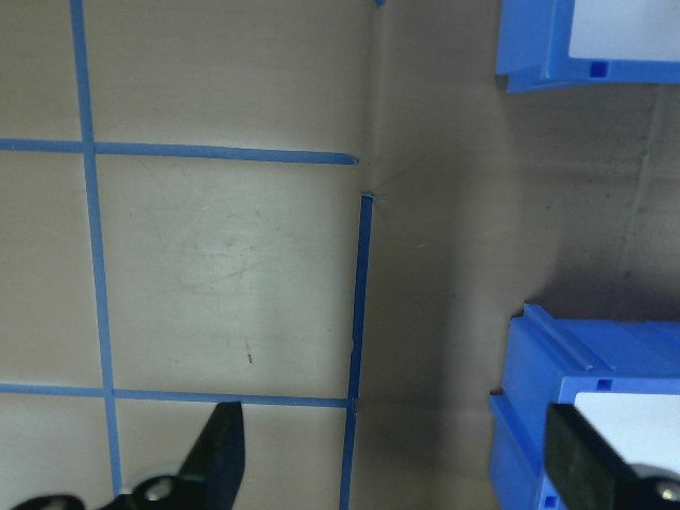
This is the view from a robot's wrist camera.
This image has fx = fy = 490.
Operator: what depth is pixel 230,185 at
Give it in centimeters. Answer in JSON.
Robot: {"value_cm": 43.1}
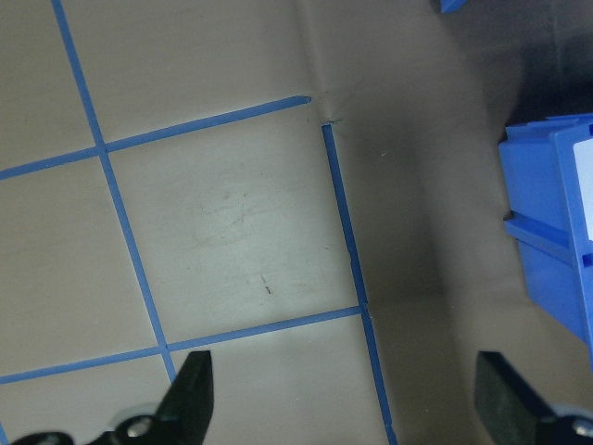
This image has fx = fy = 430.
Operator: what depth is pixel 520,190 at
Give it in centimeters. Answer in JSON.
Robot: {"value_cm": 42.1}
